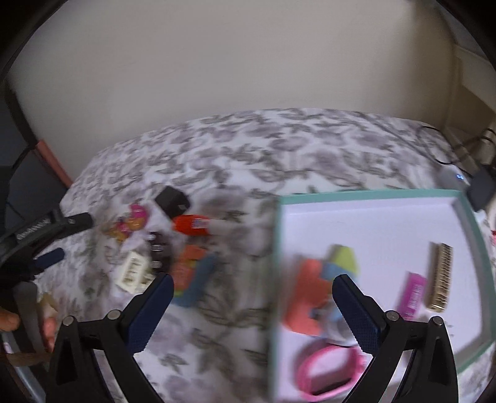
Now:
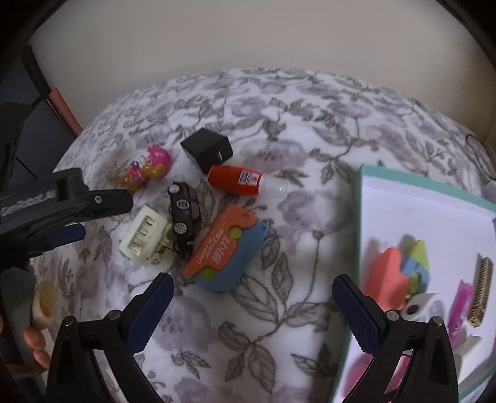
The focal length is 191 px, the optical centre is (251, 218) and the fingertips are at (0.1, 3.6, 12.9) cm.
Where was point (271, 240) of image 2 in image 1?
[220, 266]
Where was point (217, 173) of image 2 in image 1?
[178, 222]
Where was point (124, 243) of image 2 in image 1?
[119, 280]
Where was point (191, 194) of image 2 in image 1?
[163, 240]
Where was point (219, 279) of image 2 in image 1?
[185, 297]
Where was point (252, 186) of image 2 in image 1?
[203, 229]
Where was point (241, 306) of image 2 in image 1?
[203, 315]
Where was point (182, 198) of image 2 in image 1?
[156, 244]
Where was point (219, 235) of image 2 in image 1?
[181, 267]
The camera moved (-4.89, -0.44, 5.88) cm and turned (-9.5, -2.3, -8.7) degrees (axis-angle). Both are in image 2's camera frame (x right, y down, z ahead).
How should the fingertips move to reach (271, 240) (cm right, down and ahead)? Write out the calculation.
In image 1: (220, 266)
Lens distortion: small
Corrected for the turn = (220, 266) rotated by (9.5, 2.3, 8.7) degrees = (224, 229)
Shift in x = 224 - 271 = -47 px
Pixels from centre = 224 - 251 = -27 px
Depth = (focal length * move right - pixels from centre * move ahead) / shift = (191 * (-4.89) - (-27) * 5.88) / (-47) = (-933.99 - (-158.76)) / (-47) = -775.23 / (-47) = 16.5 cm
Right of the camera = (x - centre x) * depth / focal length = (271 - 251) * 16.5 / 191 = 1.7 cm
Down from the camera = (y - centre y) * depth / focal length = (240 - 218) * 16.5 / 191 = 1.9 cm
Offset = (right, down, depth) - fingertips = (1.7, 1.9, 16.5) - (0.1, 3.6, 12.9) = (1.6, -1.7, 3.6) cm
Between the fingers? no
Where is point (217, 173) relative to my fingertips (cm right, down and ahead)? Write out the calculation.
In image 1: (178, 222)
Lens distortion: too large to triangulate
Depth ≈ 17.9 cm
Right of the camera = (x - centre x) * depth / focal length = (217 - 251) * 17.9 / 191 = -3.2 cm
Down from the camera = (y - centre y) * depth / focal length = (173 - 218) * 17.9 / 191 = -4.2 cm
Offset = (right, down, depth) - fingertips = (-3.2, -4.2, 17.9) - (0.1, 3.6, 12.9) = (-3.3, -7.8, 5.0) cm
Between the fingers? no
